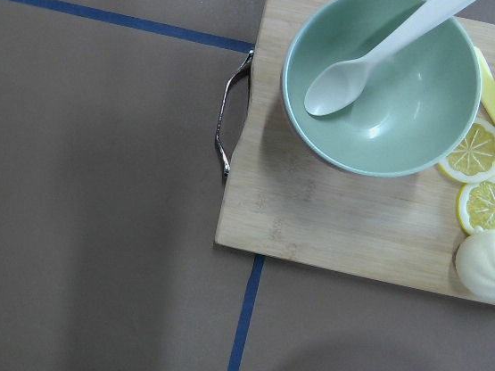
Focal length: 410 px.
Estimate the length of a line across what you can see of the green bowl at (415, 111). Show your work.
Physical span ~ 13.5 cm
Edges: (302, 27), (462, 139)
Span in the image = sqrt((462 - 302)**2 + (139 - 27)**2) = 195 px
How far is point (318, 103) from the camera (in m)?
0.334
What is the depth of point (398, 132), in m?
0.328
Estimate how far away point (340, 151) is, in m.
0.318
